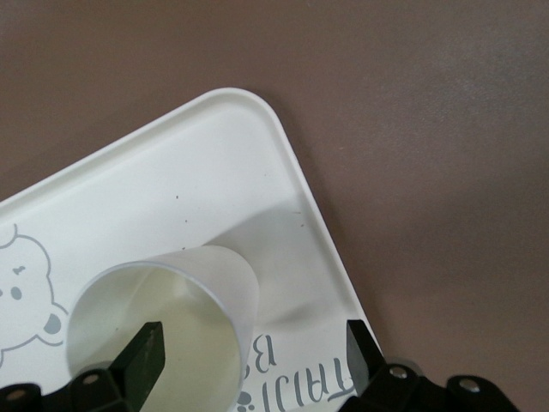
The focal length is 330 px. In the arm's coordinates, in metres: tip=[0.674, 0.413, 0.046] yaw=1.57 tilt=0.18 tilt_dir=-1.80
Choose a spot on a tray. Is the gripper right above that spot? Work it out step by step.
Tray: at (208, 175)
Going straight down, the gripper lands at: (254, 328)
Gap right in the picture ≈ -0.037 m
Gap up in the picture ≈ 0.077 m
Picture right, in the arm's axes = (cos(yaw), sin(yaw)) = (cos(1.57), sin(1.57)) = (0.001, 1.000)
Picture up, in the arm's axes = (-sin(yaw), cos(yaw)) = (-1.000, 0.001)
Move = gap right × picture right + gap up × picture up = -0.037 × (0.001, 1.000) + 0.077 × (-1.000, 0.001) = (-0.077, -0.037) m
Target = tip + move = (0.674, 0.413) + (-0.077, -0.037) = (0.597, 0.376) m
Length of the move = √((-0.077)² + (-0.037)²) = 0.085 m
Lined up (within 0.02 m)? 0.085 ≥ 0.02, so no
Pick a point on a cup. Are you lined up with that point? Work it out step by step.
Cup: at (193, 313)
Going straight down, the gripper lands at: (254, 328)
Gap right in the picture ≈ -0.047 m
Gap up in the picture ≈ -0.009 m (measured in the arm's xy plane; from this camera angle, the point appears above the landing spot)
Picture right, in the arm's axes = (cos(yaw), sin(yaw)) = (cos(1.57), sin(1.57)) = (0.001, 1.000)
Picture up, in the arm's axes = (-sin(yaw), cos(yaw)) = (-1.000, 0.001)
Move = gap right × picture right + gap up × picture up = -0.047 × (0.001, 1.000) + (-0.009) × (-1.000, 0.001) = (0.009, -0.047) m
Target = tip + move = (0.674, 0.413) + (0.009, -0.047) = (0.683, 0.366) m
Length of the move = √(0.009² + (-0.047)²) = 0.048 m
Lined up (within 0.02 m)? 0.048 ≥ 0.02, so no
